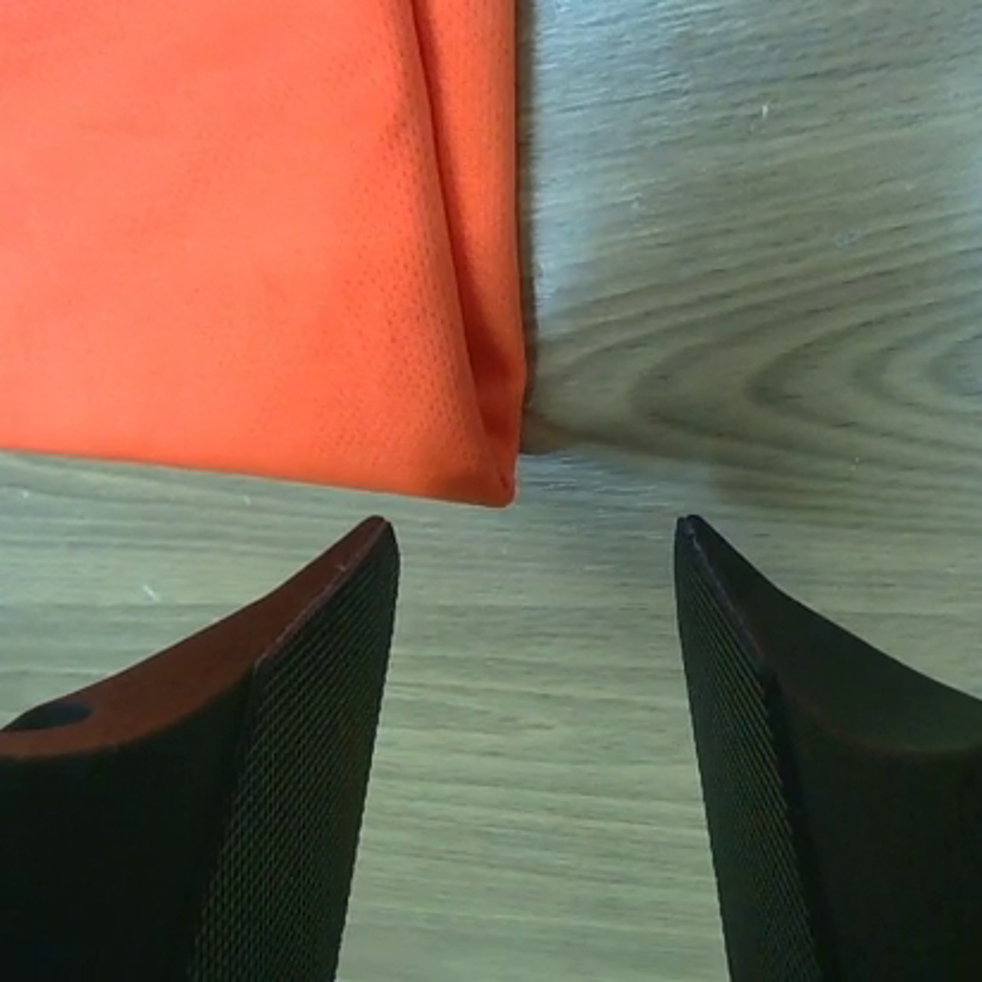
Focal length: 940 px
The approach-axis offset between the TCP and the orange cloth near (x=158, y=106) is 5 cm.
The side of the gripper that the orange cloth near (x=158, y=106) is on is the left.
